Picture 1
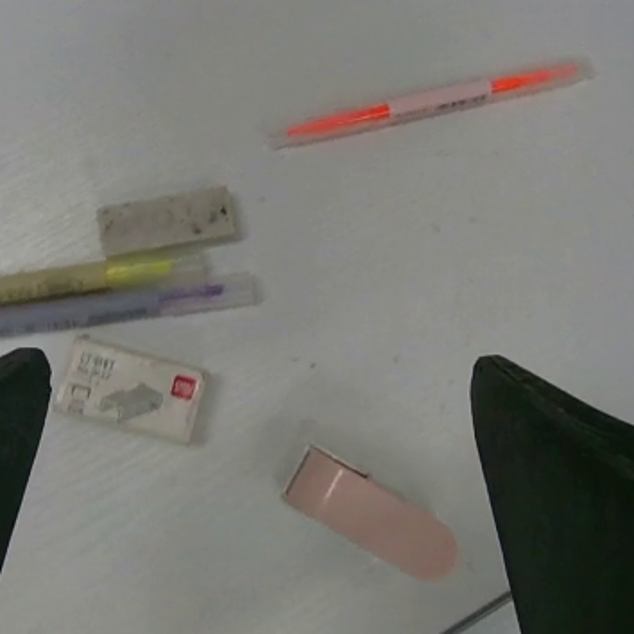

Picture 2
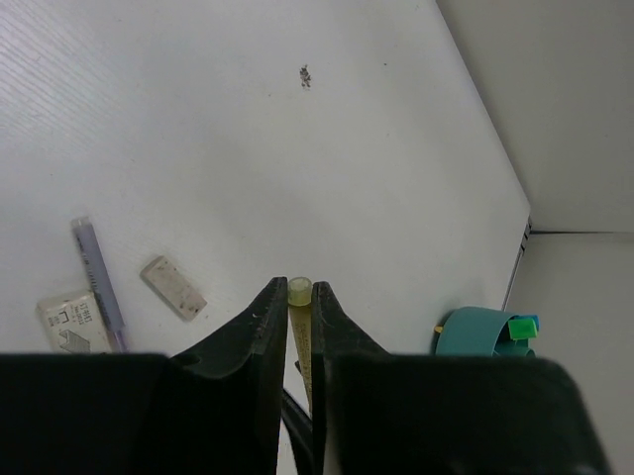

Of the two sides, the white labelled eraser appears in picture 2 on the left.
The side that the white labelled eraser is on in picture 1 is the left.
